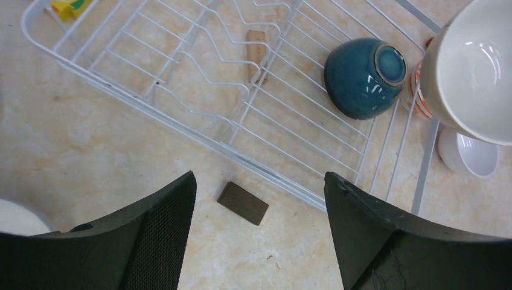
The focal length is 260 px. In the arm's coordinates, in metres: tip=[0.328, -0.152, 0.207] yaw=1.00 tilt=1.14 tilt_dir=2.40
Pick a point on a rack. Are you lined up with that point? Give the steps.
Rack: at (155, 51)
Spot straight below the gripper: (204, 194)
Offset right in the picture ≈ -0.074 m
Offset up in the picture ≈ 0.177 m
Picture right, in the arm's axes = (cos(yaw), sin(yaw)) = (cos(1.00), sin(1.00)) = (0.540, 0.841)
Picture up, in the arm's axes = (-sin(yaw), cos(yaw)) = (-0.841, 0.540)
Move = offset right × picture right + offset up × picture up = -0.074 × (0.540, 0.841) + 0.177 × (-0.841, 0.540) = (-0.189, 0.033) m
New position = tip + move = (0.328, -0.152) + (-0.189, 0.033) = (0.139, -0.119) m
Length of the move = √((-0.189)² + 0.033²) = 0.192 m
Lined up (within 0.02 m)? 0.192 ≥ 0.02, so no
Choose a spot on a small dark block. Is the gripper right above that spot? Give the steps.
Small dark block: at (237, 199)
Spot straight below the gripper: (204, 194)
Offset right in the picture ≈ 0.039 m
Offset up in the picture ≈ -0.006 m
Picture right, in the arm's axes = (cos(yaw), sin(yaw)) = (cos(1.00), sin(1.00)) = (0.540, 0.841)
Picture up, in the arm's axes = (-sin(yaw), cos(yaw)) = (-0.841, 0.540)
Move = offset right × picture right + offset up × picture up = 0.039 × (0.540, 0.841) + (-0.006) × (-0.841, 0.540) = (0.026, 0.030) m
New position = tip + move = (0.328, -0.152) + (0.026, 0.030) = (0.354, -0.122) m
Length of the move = √(0.026² + 0.030²) = 0.040 m
Lined up (within 0.02 m)? 0.040 ≥ 0.02, so no
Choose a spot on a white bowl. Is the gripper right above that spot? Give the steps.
White bowl: at (466, 69)
Spot straight below the gripper: (204, 194)
Offset right in the picture ≈ 0.165 m
Offset up in the picture ≈ 0.091 m
Picture right, in the arm's axes = (cos(yaw), sin(yaw)) = (cos(1.00), sin(1.00)) = (0.540, 0.841)
Picture up, in the arm's axes = (-sin(yaw), cos(yaw)) = (-0.841, 0.540)
Move = offset right × picture right + offset up × picture up = 0.165 × (0.540, 0.841) + 0.091 × (-0.841, 0.540) = (0.013, 0.188) m
New position = tip + move = (0.328, -0.152) + (0.013, 0.188) = (0.341, 0.036) m
Length of the move = √(0.013² + 0.188²) = 0.188 m
Lined up (within 0.02 m)? 0.188 ≥ 0.02, so no
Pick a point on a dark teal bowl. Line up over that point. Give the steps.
Dark teal bowl: at (365, 72)
Spot straight below the gripper: (204, 194)
Offset right in the picture ≈ 0.183 m
Offset up in the picture ≈ 0.156 m
Picture right, in the arm's axes = (cos(yaw), sin(yaw)) = (cos(1.00), sin(1.00)) = (0.540, 0.841)
Picture up, in the arm's axes = (-sin(yaw), cos(yaw)) = (-0.841, 0.540)
Move = offset right × picture right + offset up × picture up = 0.183 × (0.540, 0.841) + 0.156 × (-0.841, 0.540) = (-0.032, 0.238) m
New position = tip + move = (0.328, -0.152) + (-0.032, 0.238) = (0.296, 0.086) m
Length of the move = √((-0.032)² + 0.238²) = 0.240 m
Lined up before the move (within 0.02 m)? 0.240 ≥ 0.02, so no
